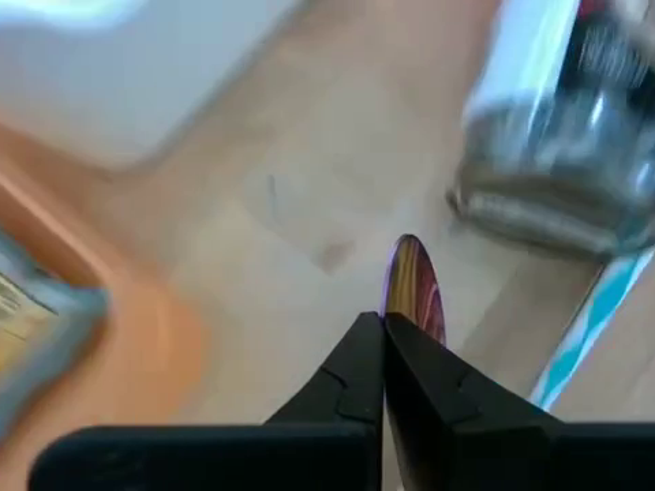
Determine the distance from the spot at (221, 186) to the spice jar at pixel (591, 123). Report lengths in m. Digits only. Answer: 0.119
Determine the distance from the spot at (123, 418) to the spot at (273, 63). Report lengths in m. Digits only. Answer: 0.140
Determine the distance from the spot at (74, 29) to the spot at (571, 389). Report lengths in m. Digits only. Answer: 0.234
Determine the distance from the spot at (494, 130) to the spot at (277, 386). Report lengths in m. Digits only. Answer: 0.099
Tell me which of the spot at (221, 186) and the spice jar at pixel (591, 123) is more distant from the lens. Answer: spot at (221, 186)
Let me know the depth of the spot at (74, 29). Report lengths in m. Digits only. Answer: 0.189
I want to know how far the spot at (571, 389) is from the camera. Report lengths in m. Digits only. Answer: 0.132
Which one is closer to the lens, the spot at (277, 386) or the spot at (494, 130), in this image? Answer: spot at (494, 130)
